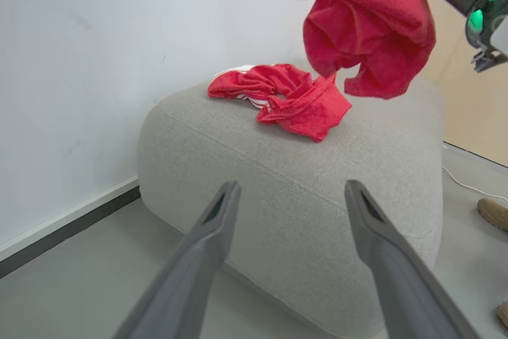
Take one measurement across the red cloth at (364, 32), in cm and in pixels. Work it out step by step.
True span ≈ 11.0 cm
Endpoints: (303, 32), (434, 32)
Span in pixels = 434 - 303 = 131 px
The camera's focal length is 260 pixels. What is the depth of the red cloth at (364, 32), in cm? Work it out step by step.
Depth = focal length × true span / span in pixels = 260 × 11.0 / 131 = 21.8 cm
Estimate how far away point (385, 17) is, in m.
0.20
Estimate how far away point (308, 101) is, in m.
0.40
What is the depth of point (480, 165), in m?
1.32
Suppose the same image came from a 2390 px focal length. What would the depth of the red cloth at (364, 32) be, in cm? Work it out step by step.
Depth = focal length × true span / span in pixels = 2390 × 11.0 / 131 = 200.7 cm
